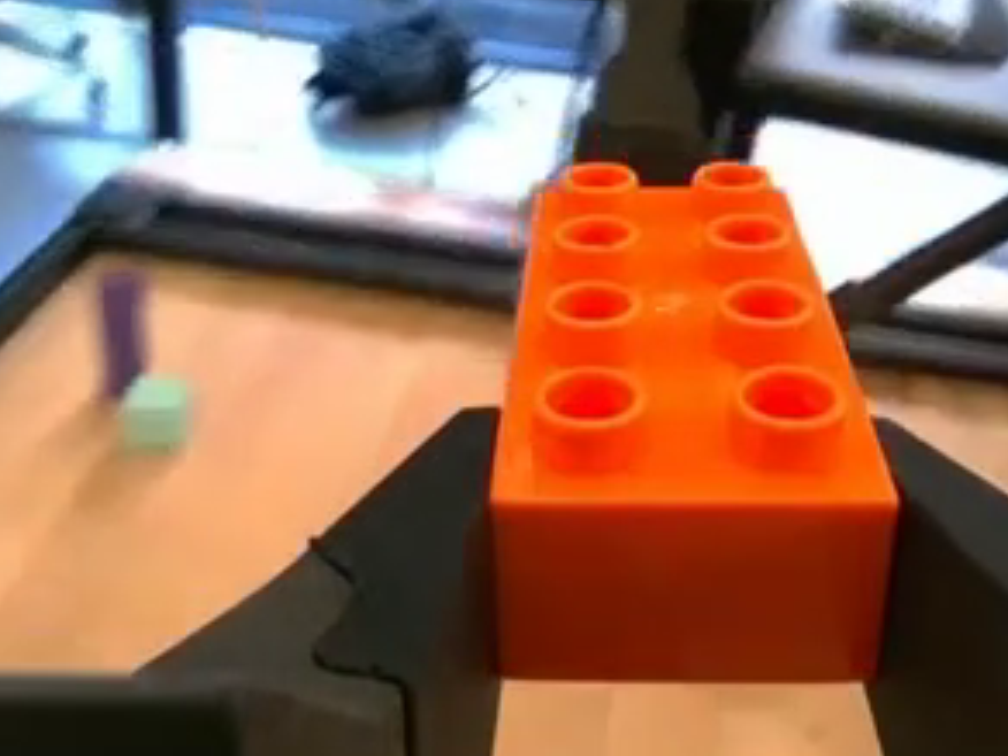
(1) is a 0.56 inches opening between the fingers too small for the small orange-red plastic studded block at column 692, row 491? Reply YES or NO.
Solution: YES
(2) Answer down or up: on screen, which way is the purple block at column 126, row 284 from the small orange-red plastic studded block at column 692, row 491?
Solution: Up
(3) Moving the purple block at column 126, row 284 so it sits at the small orange-red plastic studded block at column 692, row 491: farther from the camera, or closer to the camera?
Solution: Closer
(4) Left or right: which way does the purple block at column 126, row 284 travel to reach the small orange-red plastic studded block at column 692, row 491 in this shot?
Solution: Right
